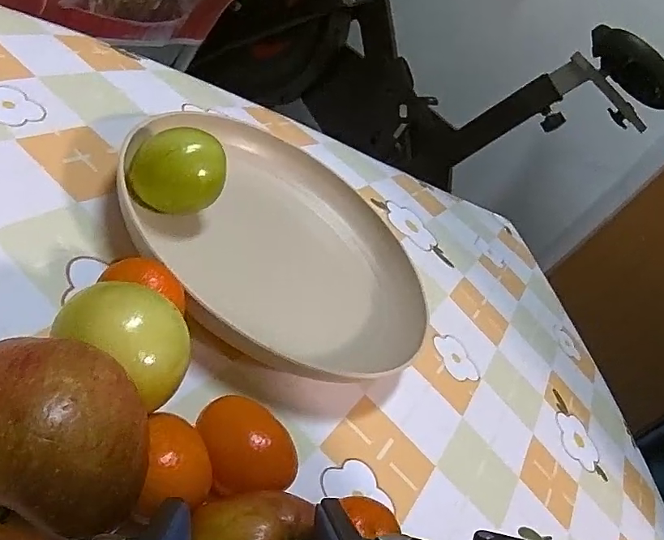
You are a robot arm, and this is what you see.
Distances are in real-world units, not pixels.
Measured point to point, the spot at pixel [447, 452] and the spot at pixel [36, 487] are 0.25 metres apart.
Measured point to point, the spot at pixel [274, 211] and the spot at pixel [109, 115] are 0.12 metres apart.
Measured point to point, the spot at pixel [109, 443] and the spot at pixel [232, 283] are 0.17 metres apart.
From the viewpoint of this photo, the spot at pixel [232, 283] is 0.30 metres away.
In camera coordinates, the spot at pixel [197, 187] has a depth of 0.29 metres.
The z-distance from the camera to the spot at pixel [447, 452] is 0.32 metres.
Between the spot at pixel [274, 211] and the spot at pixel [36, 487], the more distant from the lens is the spot at pixel [274, 211].
